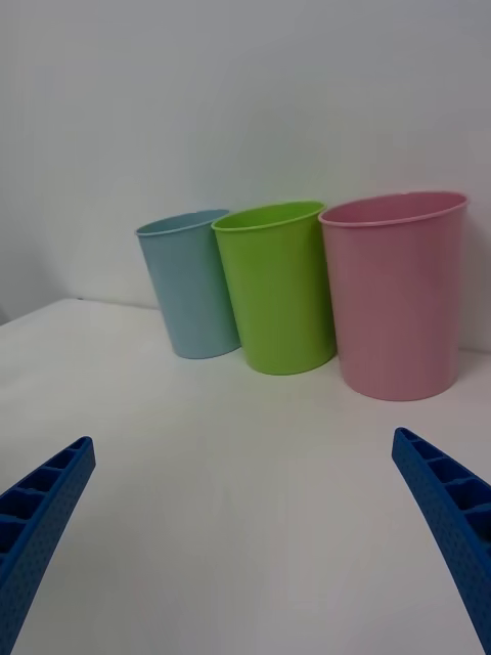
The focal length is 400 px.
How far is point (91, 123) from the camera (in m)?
0.806
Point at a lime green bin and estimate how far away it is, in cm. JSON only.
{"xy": [275, 271], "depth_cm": 52.3}
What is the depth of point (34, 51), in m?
0.806
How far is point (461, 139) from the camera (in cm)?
46.7
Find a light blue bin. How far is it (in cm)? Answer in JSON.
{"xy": [184, 264], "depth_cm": 61.5}
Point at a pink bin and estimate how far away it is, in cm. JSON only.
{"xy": [394, 280], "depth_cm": 42.5}
